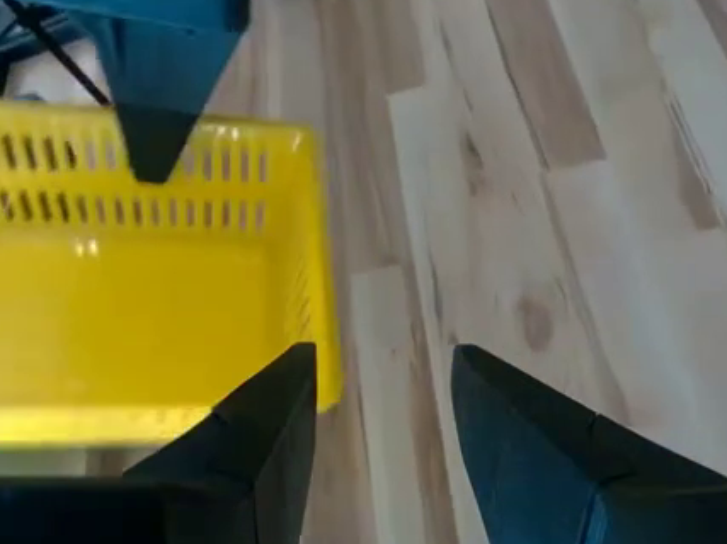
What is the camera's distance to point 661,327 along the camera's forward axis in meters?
0.310

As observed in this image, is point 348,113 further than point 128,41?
Yes

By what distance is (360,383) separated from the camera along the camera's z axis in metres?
0.343

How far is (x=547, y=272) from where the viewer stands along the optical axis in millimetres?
339

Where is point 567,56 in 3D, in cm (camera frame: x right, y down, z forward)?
(14.6, -15.4, 39.9)

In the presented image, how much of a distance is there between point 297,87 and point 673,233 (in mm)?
302

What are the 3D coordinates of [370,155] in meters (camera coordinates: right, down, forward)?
(0.005, -0.086, 0.410)

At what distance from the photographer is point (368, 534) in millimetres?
307

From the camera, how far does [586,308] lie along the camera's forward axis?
325 mm

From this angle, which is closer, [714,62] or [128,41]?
[128,41]

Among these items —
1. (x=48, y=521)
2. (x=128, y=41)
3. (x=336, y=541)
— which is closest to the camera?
(x=48, y=521)

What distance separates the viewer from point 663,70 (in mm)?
374

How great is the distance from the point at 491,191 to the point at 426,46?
0.147 metres

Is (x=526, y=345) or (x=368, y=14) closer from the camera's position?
(x=526, y=345)

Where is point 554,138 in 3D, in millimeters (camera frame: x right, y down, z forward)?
(128, -90, 374)

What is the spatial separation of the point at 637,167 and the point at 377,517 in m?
0.266

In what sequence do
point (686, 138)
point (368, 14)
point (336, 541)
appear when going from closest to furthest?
1. point (336, 541)
2. point (686, 138)
3. point (368, 14)

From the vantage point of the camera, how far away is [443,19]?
0.446 meters

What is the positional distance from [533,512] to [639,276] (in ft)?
0.942

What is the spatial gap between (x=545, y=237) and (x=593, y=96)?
0.112 m

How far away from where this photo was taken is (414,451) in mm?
319

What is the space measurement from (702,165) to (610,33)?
0.405 feet

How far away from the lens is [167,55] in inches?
7.30
